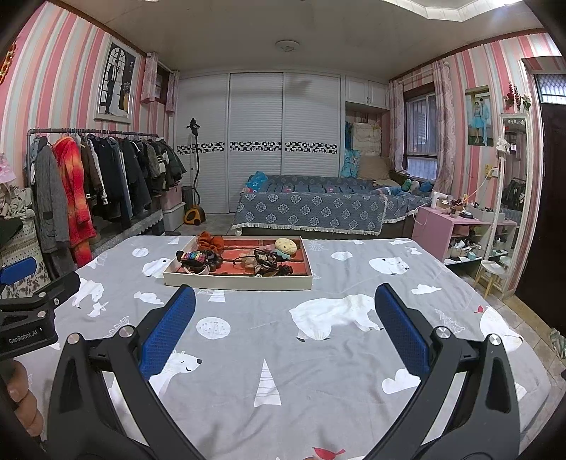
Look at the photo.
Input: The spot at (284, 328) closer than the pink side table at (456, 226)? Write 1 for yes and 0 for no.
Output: 1
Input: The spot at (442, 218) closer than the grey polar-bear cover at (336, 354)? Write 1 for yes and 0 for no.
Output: 0
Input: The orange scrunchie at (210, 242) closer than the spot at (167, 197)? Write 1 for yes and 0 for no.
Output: 1
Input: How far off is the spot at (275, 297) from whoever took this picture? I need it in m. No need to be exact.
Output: Looks like 0.43m.
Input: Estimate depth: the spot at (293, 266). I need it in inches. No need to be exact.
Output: Estimated at 22in.
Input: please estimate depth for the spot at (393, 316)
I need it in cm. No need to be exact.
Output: The depth is 8cm.
